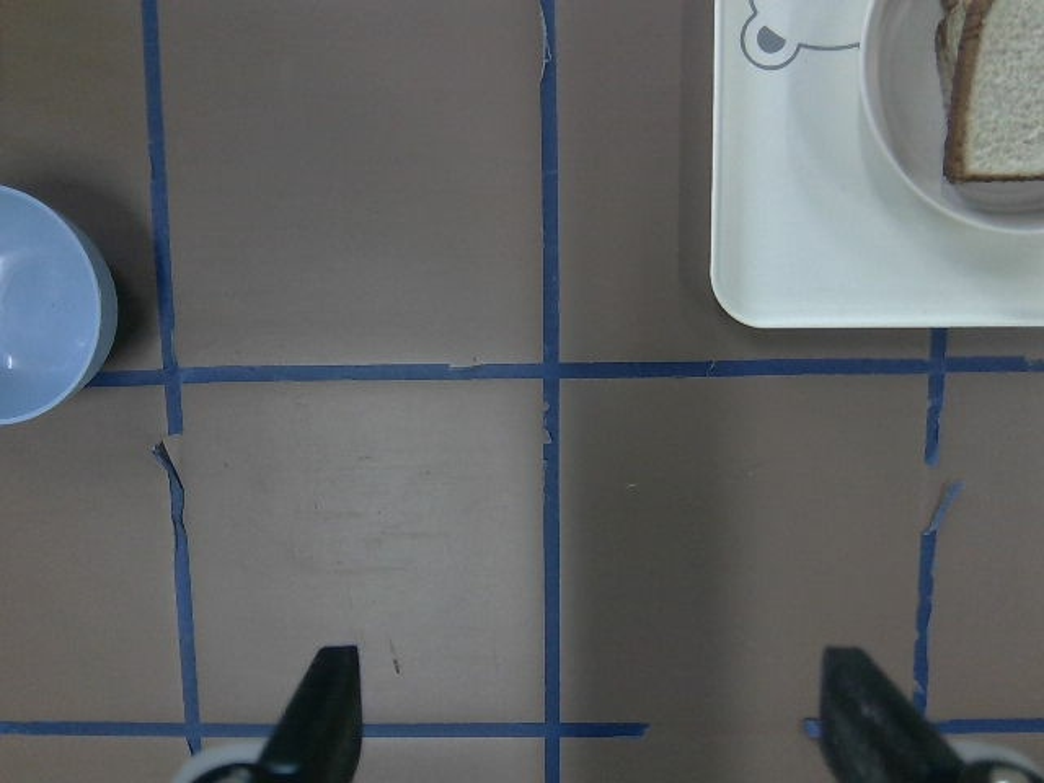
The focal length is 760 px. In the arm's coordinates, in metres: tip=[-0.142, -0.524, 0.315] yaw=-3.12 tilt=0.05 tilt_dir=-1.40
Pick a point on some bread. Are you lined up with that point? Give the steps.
Bread: at (987, 39)
Where the gripper would land: (554, 453)
Error right in the picture ≈ 0.240 m
Error up in the picture ≈ 0.230 m
Picture right, in the arm's axes = (cos(yaw), sin(yaw)) = (cos(-3.12), sin(-3.12)) = (-1.000, -0.022)
Picture up, in the arm's axes = (-sin(yaw), cos(yaw)) = (0.022, -1.000)
Move = error right × picture right + error up × picture up = 0.240 × (-1.000, -0.022) + 0.230 × (0.022, -1.000) = (-0.235, -0.235) m
Goal = tip + move = (-0.142, -0.524) + (-0.235, -0.235) = (-0.377, -0.759) m
Length of the move = √((-0.235)² + (-0.235)²) = 0.332 m
Lined up (within 0.02 m)? 0.332 ≥ 0.02, so no
